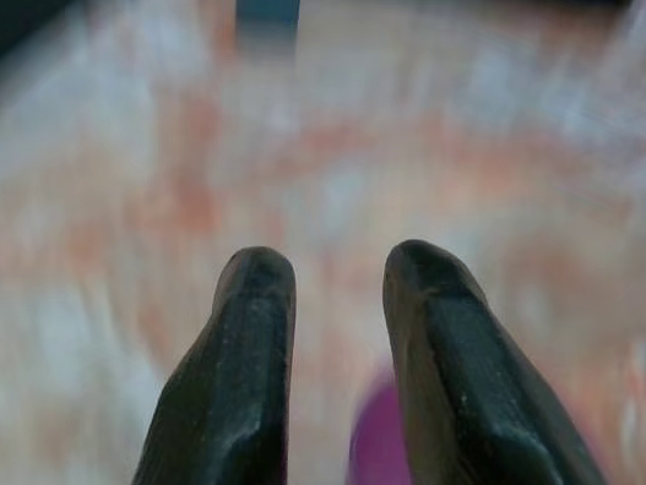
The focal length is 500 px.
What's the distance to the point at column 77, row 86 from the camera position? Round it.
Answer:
About 0.39 m.
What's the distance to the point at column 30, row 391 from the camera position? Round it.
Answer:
About 0.22 m.
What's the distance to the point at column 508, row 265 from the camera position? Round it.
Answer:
About 0.31 m.
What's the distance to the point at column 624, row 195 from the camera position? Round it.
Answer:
About 0.39 m.
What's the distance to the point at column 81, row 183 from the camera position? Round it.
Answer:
About 0.31 m.
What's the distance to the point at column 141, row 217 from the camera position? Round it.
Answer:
About 0.30 m.
